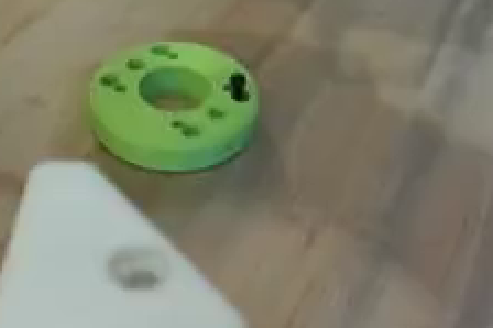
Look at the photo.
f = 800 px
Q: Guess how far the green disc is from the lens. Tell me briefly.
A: 437 millimetres from the camera.
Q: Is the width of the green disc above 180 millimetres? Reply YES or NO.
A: NO
